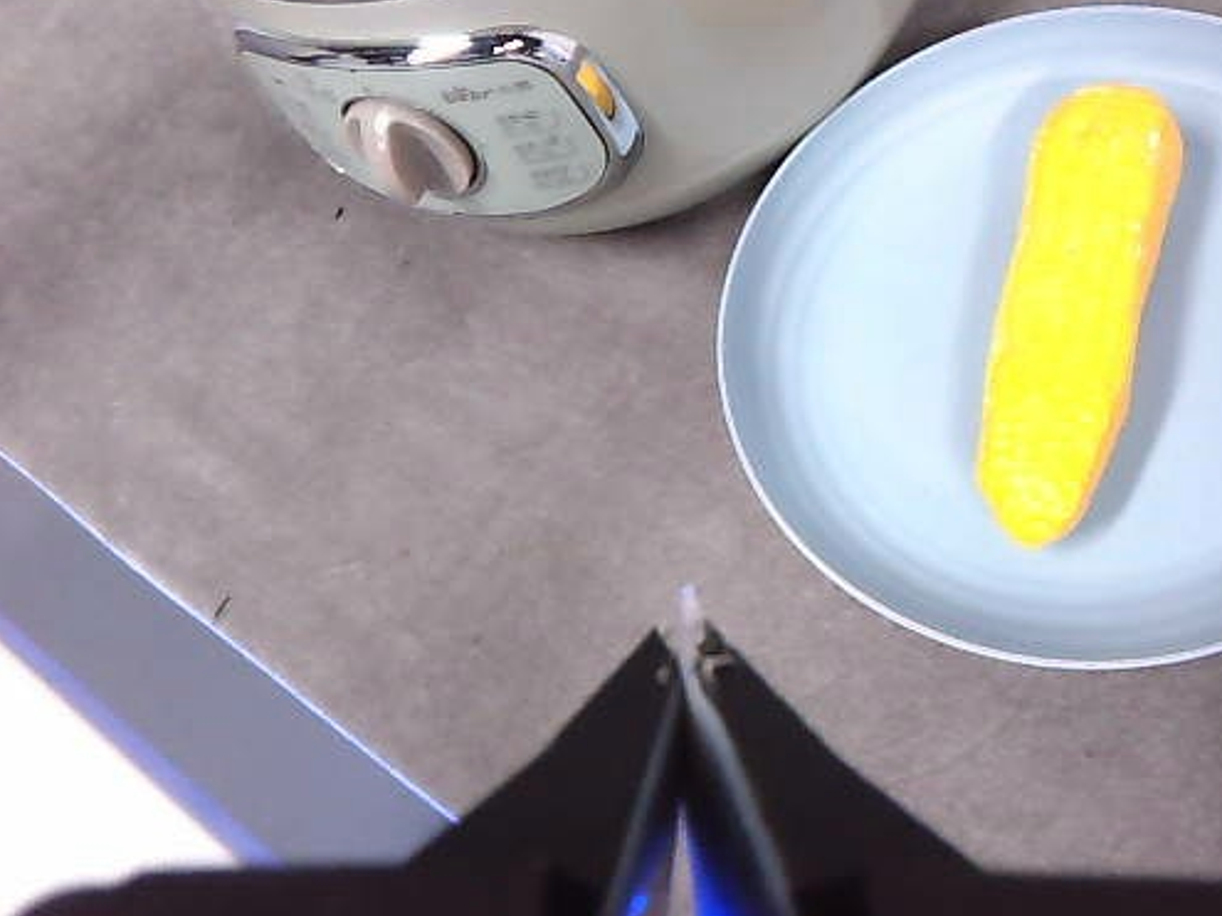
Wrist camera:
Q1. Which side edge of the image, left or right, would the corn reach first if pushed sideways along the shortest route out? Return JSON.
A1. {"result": "right"}

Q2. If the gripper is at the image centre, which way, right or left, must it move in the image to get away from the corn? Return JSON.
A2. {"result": "left"}

